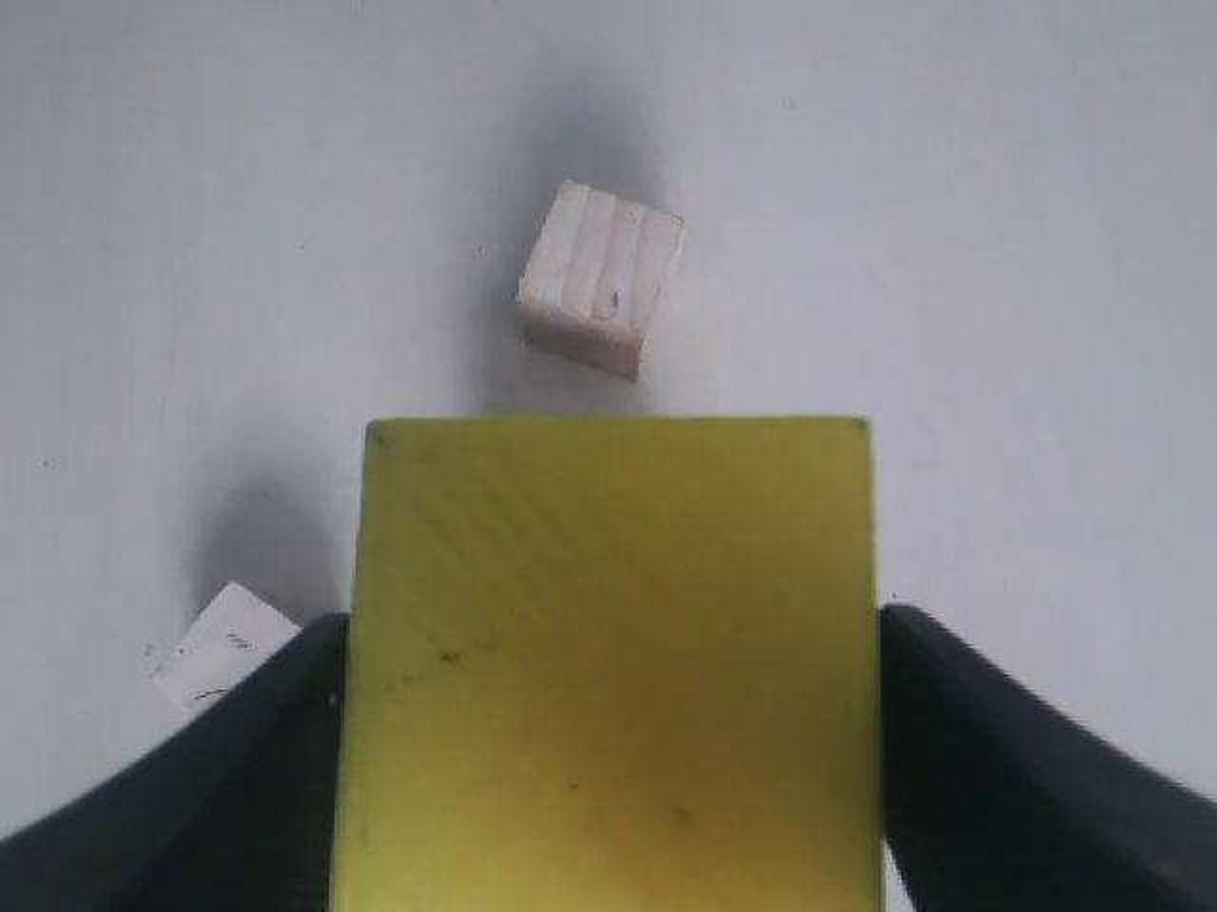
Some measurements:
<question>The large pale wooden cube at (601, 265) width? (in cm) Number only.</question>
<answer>5.0</answer>
